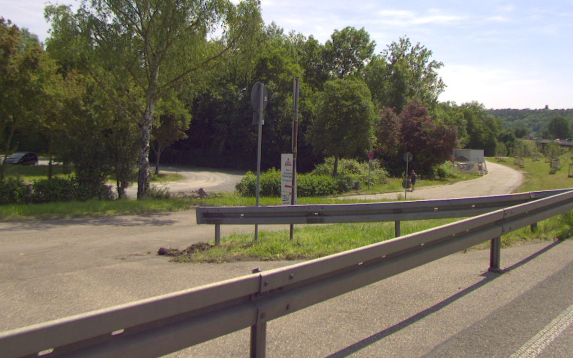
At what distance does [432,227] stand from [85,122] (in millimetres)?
17766

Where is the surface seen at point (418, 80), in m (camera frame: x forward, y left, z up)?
(72.27, -20.63, 15.02)

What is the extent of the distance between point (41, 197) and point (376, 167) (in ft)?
102

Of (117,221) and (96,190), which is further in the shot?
(96,190)

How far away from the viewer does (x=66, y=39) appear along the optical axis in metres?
16.6

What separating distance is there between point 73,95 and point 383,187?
26388 mm

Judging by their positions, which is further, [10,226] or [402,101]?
[402,101]

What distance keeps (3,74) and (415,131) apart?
43902mm

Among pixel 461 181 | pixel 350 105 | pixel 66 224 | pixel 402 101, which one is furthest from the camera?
pixel 402 101

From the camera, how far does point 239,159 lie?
51.1 meters

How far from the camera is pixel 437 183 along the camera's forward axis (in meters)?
46.5

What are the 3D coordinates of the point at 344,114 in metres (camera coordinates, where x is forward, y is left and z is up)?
(36.32, -4.58, 5.04)

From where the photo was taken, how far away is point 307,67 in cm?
6312

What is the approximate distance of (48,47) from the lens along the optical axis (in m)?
16.4

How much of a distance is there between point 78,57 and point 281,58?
34.1 m

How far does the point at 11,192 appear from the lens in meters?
21.7

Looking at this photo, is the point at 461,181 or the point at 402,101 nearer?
the point at 461,181

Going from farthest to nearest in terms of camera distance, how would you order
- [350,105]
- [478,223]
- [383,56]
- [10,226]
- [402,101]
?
[383,56] → [402,101] → [350,105] → [478,223] → [10,226]

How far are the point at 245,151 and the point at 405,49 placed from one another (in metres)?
37.4

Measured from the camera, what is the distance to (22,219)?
38.1ft

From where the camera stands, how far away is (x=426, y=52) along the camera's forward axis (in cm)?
7709

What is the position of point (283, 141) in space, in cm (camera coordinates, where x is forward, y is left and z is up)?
(4938, 39, 401)

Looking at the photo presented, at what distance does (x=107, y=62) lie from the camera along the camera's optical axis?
17656 mm
